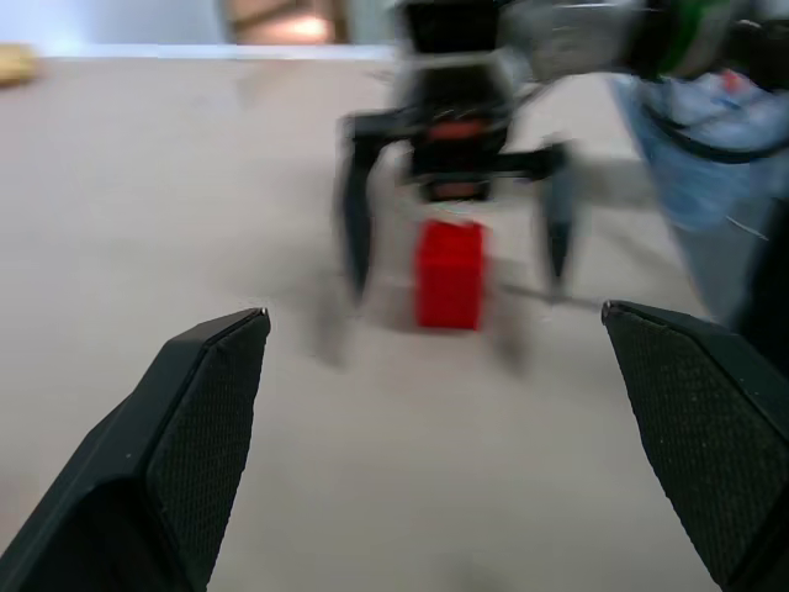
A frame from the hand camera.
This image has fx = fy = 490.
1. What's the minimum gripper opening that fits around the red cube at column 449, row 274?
roughly 2.9 cm
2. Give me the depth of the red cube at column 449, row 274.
roughly 20.0 cm
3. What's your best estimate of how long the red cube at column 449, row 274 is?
roughly 4.7 cm
